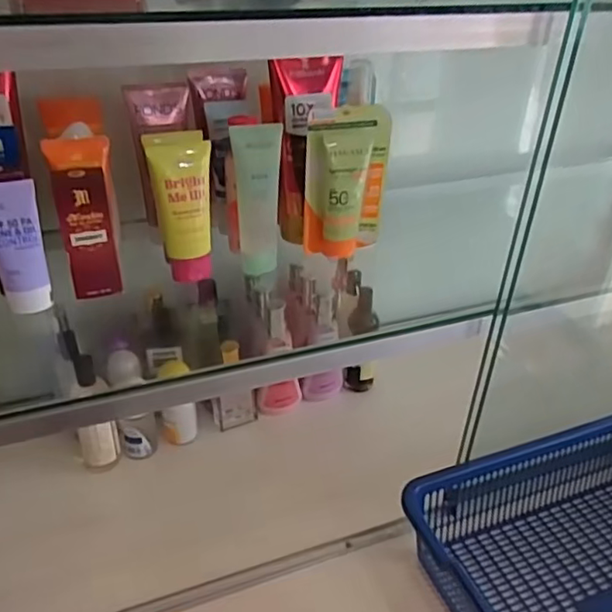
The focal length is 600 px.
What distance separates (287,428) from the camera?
804 mm

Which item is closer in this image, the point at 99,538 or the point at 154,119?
the point at 154,119

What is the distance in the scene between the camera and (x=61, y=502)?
0.65 meters

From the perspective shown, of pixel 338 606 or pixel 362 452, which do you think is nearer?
pixel 338 606

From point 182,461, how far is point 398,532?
28.1 centimetres

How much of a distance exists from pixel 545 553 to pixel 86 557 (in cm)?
48.5

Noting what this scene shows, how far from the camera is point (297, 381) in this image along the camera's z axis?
75.6 cm

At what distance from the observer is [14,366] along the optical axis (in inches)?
28.37

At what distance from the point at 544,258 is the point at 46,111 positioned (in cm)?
86.1

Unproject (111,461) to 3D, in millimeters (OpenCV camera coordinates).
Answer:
(-218, 174, 669)

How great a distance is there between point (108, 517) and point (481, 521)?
412 millimetres

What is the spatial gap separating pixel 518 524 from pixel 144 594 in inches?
17.07

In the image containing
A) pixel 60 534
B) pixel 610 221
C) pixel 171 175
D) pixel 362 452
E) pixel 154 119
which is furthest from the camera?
pixel 610 221

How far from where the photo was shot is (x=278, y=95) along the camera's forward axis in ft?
1.79

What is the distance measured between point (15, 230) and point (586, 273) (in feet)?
3.00

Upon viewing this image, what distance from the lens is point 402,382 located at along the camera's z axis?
79.9 cm

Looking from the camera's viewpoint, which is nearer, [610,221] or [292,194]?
[292,194]

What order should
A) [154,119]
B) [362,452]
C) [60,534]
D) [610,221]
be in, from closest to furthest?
[154,119] < [60,534] < [362,452] < [610,221]

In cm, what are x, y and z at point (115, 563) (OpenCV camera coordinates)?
(-21.7, 29.5, 68.2)

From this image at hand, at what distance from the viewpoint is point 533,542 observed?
60.3 centimetres

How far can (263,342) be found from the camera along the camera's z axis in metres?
0.72

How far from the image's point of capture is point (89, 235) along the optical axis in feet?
1.61

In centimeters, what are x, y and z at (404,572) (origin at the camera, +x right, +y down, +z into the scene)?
(9.5, 25.5, 57.2)
